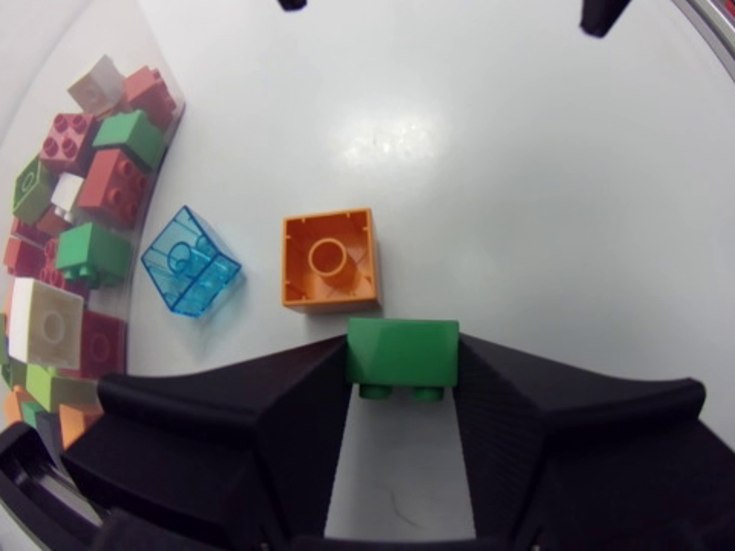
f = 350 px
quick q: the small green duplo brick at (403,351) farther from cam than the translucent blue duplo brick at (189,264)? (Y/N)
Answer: N
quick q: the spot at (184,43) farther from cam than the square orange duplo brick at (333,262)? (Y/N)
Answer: Y
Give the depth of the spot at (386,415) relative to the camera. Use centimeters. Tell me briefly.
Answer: Relative to the camera, the spot at (386,415) sits at a depth of 12.1 cm.
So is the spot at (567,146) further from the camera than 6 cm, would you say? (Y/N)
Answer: Y
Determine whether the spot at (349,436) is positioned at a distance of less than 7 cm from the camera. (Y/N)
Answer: N
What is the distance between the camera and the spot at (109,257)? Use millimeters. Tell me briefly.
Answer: The camera sees the spot at (109,257) at a depth of 133 mm.
